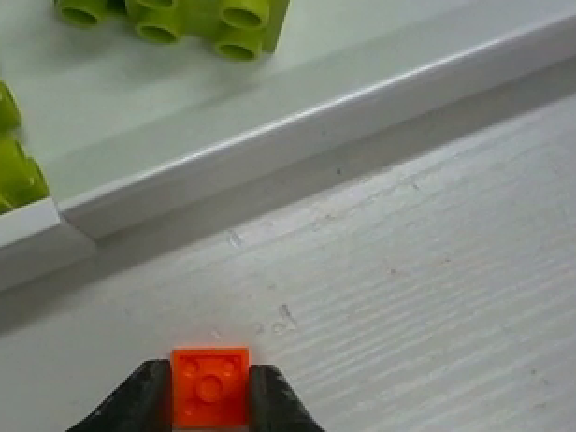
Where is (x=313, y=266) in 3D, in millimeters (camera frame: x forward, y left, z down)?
(156, -5, 11)

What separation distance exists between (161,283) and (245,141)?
4.5 centimetres

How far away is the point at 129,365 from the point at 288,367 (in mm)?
33

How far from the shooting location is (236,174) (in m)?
0.143

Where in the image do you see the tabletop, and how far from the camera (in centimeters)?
(489,328), 15.8 centimeters

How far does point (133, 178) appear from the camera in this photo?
0.118 meters

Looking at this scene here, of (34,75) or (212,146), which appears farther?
(34,75)

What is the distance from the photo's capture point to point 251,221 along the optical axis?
156 mm

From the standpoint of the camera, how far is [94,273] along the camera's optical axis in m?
0.151

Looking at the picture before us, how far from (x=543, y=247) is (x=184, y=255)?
78 mm

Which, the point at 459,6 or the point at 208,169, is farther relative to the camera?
the point at 459,6

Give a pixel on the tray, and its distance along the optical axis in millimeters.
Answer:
[432,73], 133 millimeters

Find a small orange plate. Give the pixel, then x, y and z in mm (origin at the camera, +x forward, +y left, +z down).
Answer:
(210, 388), at (147, 16, 35)

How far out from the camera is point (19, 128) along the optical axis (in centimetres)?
15.0

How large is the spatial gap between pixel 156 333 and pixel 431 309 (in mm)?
59

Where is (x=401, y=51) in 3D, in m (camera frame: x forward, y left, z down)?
(0.163, -0.024, -0.035)

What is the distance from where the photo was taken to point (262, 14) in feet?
0.432

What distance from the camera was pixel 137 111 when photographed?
0.154m

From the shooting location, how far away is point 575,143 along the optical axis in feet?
0.544
